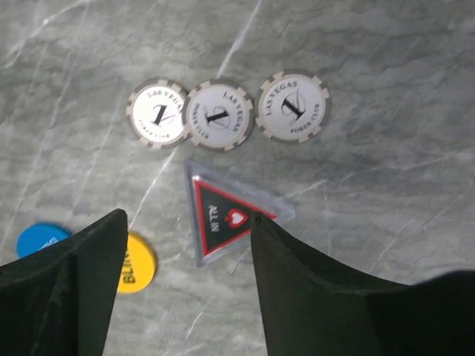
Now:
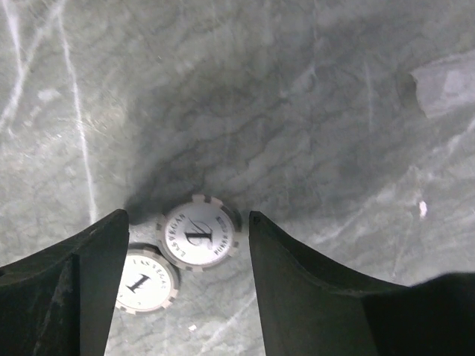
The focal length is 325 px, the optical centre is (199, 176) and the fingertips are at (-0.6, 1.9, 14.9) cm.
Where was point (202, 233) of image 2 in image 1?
[297, 110]
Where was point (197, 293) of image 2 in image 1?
[269, 160]
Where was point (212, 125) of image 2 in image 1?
[380, 21]
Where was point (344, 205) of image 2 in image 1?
[430, 147]
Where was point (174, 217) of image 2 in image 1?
[288, 80]
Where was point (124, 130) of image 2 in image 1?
out of view
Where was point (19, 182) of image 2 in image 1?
out of view
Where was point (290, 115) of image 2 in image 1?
[443, 47]
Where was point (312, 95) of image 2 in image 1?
[471, 40]
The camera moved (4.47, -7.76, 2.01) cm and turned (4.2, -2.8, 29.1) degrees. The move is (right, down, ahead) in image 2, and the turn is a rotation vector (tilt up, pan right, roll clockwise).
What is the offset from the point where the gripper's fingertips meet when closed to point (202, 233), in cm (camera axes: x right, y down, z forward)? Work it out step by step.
Match in image 1: (297, 110)
Lens distortion: small
Corrected for the turn = (297, 110) rotated by (-4.2, 2.8, -29.1) degrees = (273, 90)
Parallax in y = 90 - 233 = -143 px
Pixels from centre = 90 - 176 = -86 px
Depth = (focal length · move down - pixels from centre · move ahead) / parallax = (325 · (-7.76) - (-86) · 2.01) / (-143) = (-2522 - (-172.86)) / (-143) = -2349.14 / (-143) = 16.4 cm
Right of the camera = (x - centre x) · depth / focal length = (202 - 199) · 16.4 / 325 = 0.2 cm
Down from the camera = (y - centre y) · depth / focal length = (233 - 176) · 16.4 / 325 = 2.9 cm
Offset = (right, down, depth) - fingertips = (0.2, 2.9, 16.4) - (-0.6, 1.9, 14.9) = (0.8, 1.0, 1.5) cm
Would closing now pinch that exact spot? maybe
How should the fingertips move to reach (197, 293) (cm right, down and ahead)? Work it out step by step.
Match in image 1: (269, 160)
Lens distortion: small
Corrected for the turn = (269, 160) rotated by (-4.2, 2.8, -29.1) degrees = (274, 147)
Parallax in y = 147 - 293 = -146 px
Pixels from centre = 147 - 176 = -29 px
Depth = (focal length · move down - pixels from centre · move ahead) / parallax = (325 · (-7.76) - (-29) · 2.01) / (-146) = (-2522 - (-58.29)) / (-146) = -2463.71 / (-146) = 16.9 cm
Right of the camera = (x - centre x) · depth / focal length = (197 - 199) · 16.9 / 325 = -0.1 cm
Down from the camera = (y - centre y) · depth / focal length = (293 - 176) · 16.9 / 325 = 6.1 cm
Offset = (right, down, depth) - fingertips = (-0.1, 6.1, 16.9) - (-0.6, 1.9, 14.9) = (0.5, 4.2, 2.0) cm
Would closing now pinch that exact spot? no
